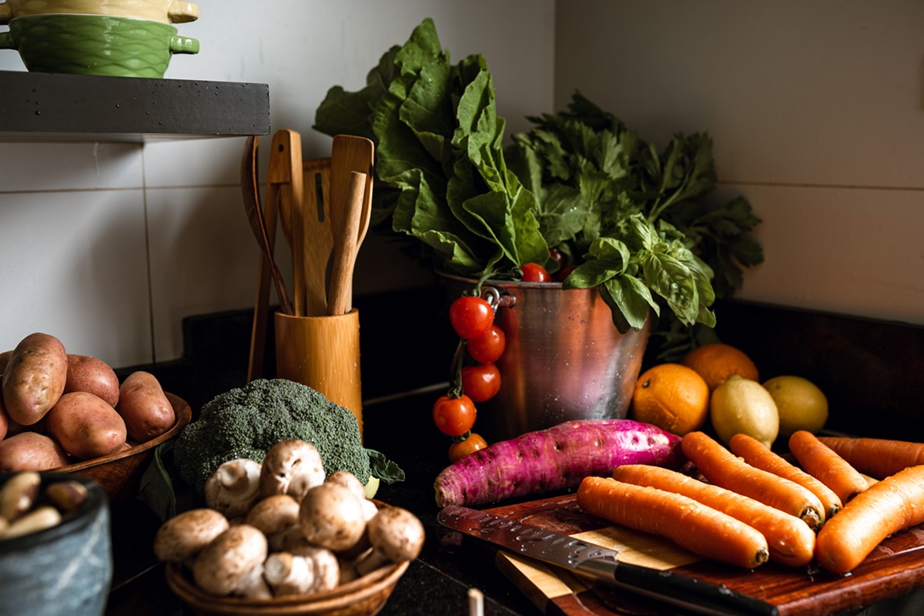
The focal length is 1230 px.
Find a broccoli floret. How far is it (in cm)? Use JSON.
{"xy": [266, 429], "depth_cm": 107.4}
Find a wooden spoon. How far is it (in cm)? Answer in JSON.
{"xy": [346, 246], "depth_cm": 118.2}
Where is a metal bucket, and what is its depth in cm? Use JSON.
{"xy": [554, 357], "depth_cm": 123.0}
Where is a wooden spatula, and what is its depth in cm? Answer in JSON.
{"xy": [290, 204], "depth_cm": 122.7}
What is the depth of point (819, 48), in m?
1.33
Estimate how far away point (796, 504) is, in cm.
107.1
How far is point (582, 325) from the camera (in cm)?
122.0
